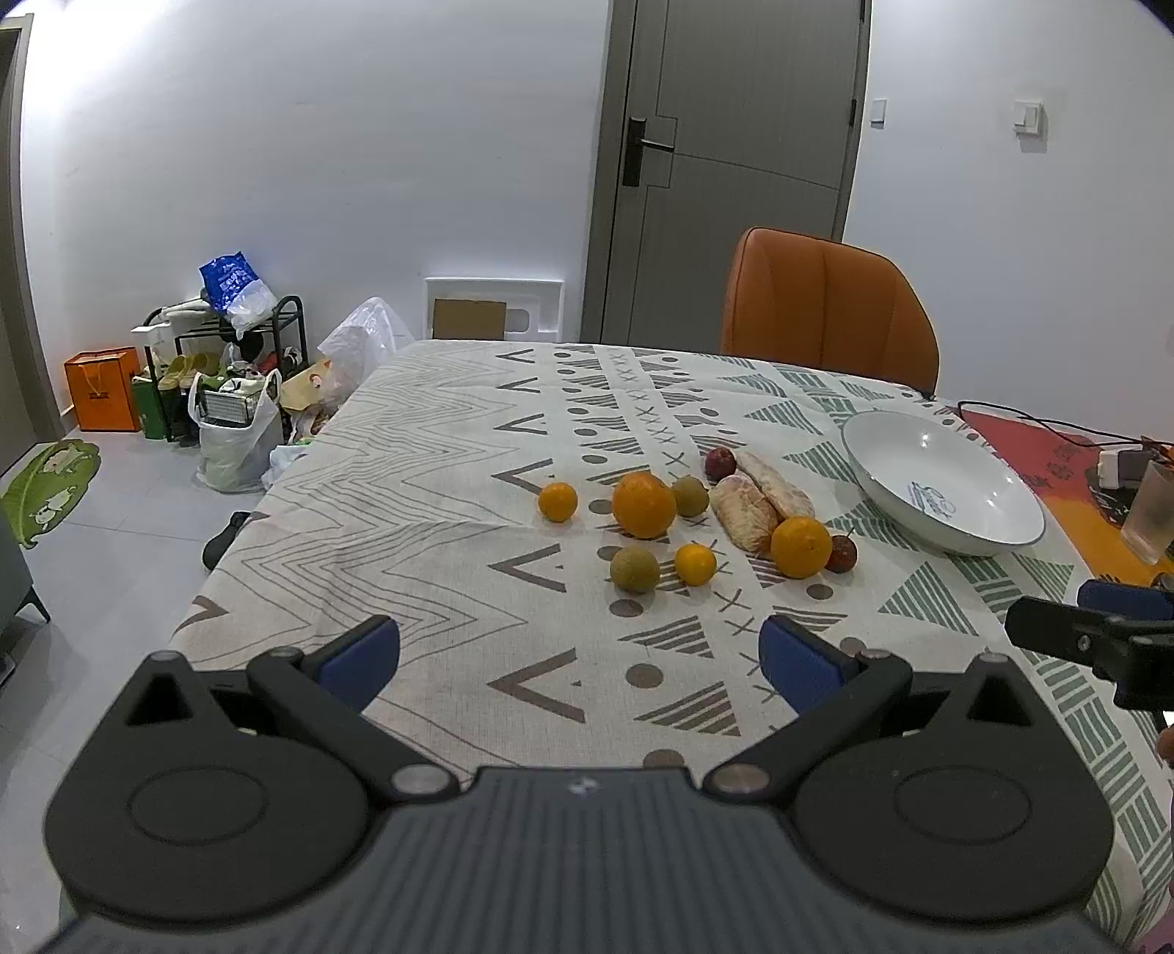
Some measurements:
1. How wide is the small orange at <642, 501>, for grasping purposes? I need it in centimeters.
4.1 cm
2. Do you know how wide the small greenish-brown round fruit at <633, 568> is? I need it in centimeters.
2.8 cm
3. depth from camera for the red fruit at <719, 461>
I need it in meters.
0.408 m
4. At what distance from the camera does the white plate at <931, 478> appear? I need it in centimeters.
44.5 cm
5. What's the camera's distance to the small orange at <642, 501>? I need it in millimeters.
334 mm
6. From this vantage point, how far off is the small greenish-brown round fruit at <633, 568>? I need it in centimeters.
30.1 cm
